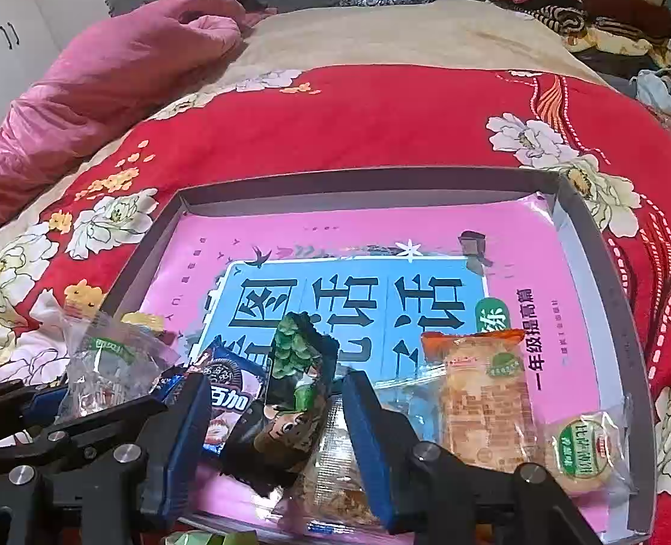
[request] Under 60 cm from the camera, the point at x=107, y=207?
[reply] yes
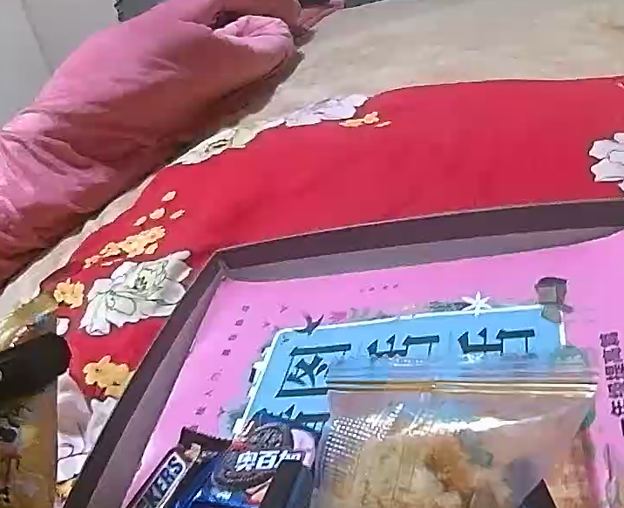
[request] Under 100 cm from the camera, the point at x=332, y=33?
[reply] no
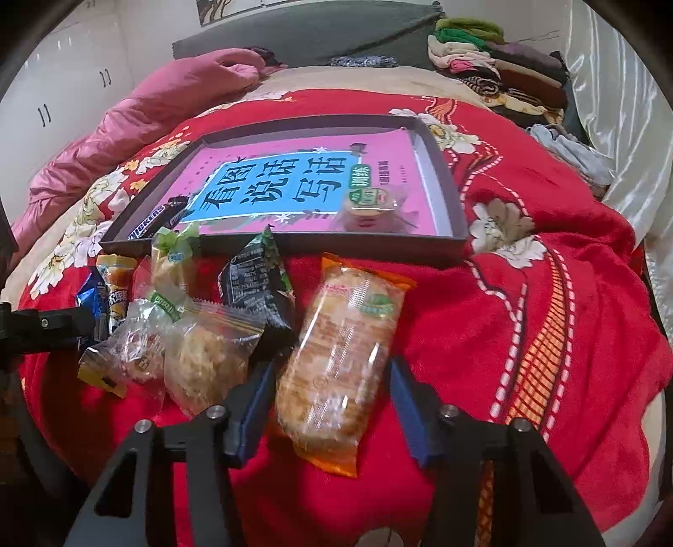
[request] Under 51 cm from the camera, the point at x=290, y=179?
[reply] yes
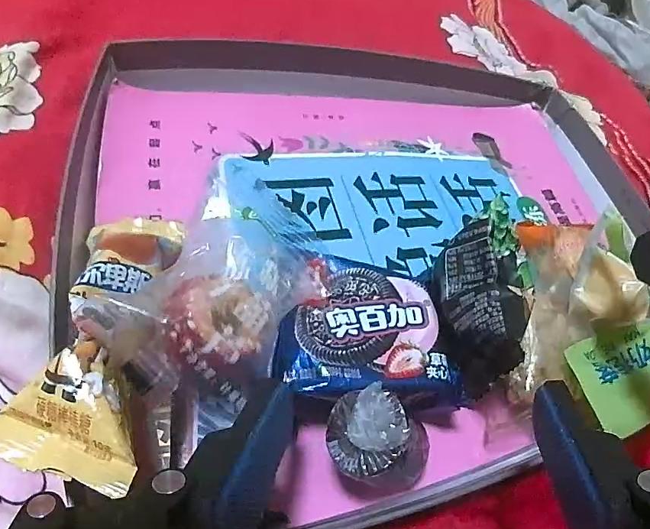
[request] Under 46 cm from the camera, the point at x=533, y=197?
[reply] yes
